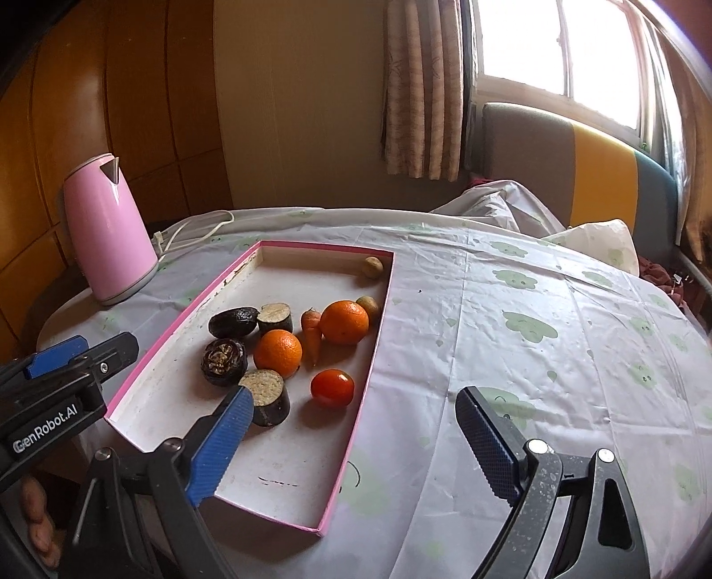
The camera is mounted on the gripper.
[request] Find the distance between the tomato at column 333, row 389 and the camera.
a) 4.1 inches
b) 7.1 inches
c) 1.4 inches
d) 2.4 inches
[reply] b)
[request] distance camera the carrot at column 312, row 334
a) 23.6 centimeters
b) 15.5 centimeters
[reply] a)
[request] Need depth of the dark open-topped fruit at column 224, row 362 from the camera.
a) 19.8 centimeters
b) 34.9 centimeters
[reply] a)
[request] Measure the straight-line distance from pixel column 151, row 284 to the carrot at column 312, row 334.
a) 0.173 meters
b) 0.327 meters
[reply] b)
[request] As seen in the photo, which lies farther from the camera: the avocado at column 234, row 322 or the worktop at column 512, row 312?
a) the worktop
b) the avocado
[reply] a)
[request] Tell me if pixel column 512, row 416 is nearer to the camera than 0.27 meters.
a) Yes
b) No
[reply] a)
